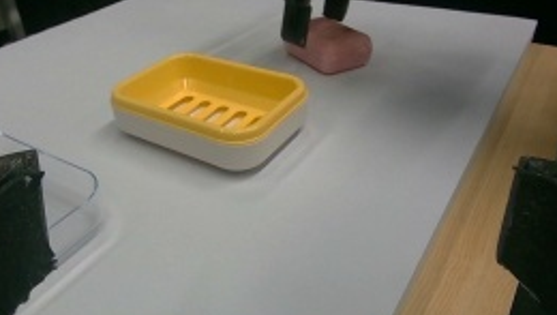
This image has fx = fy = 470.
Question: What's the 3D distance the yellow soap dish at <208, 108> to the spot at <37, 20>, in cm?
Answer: 178.4 cm

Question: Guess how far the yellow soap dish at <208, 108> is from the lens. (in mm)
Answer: 366 mm

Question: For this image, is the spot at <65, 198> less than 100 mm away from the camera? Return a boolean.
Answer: false

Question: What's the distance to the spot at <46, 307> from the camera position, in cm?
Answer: 21.8 cm

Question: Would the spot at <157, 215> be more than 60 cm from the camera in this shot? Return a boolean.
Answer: false

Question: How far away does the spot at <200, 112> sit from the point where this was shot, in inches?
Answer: 14.2 in

